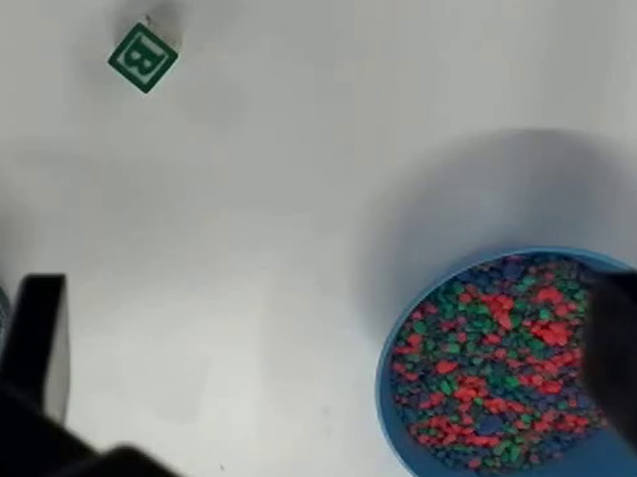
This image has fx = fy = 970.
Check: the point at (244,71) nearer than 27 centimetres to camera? No.
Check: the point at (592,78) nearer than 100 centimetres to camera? Yes.
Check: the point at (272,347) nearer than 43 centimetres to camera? No.
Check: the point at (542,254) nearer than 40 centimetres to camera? No.
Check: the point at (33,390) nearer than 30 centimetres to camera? Yes.
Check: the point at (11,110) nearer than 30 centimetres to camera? No.
